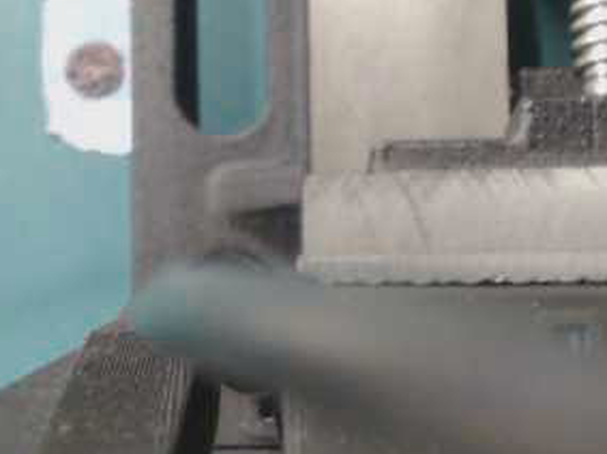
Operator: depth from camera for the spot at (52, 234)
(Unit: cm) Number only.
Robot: 25.6
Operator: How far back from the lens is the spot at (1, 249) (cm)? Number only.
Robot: 25.6
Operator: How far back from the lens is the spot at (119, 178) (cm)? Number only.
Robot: 25.7
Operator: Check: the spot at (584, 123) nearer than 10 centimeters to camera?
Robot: nope
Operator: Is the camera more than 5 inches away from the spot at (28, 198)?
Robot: yep
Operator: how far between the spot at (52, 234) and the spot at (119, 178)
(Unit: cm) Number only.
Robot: 1.6
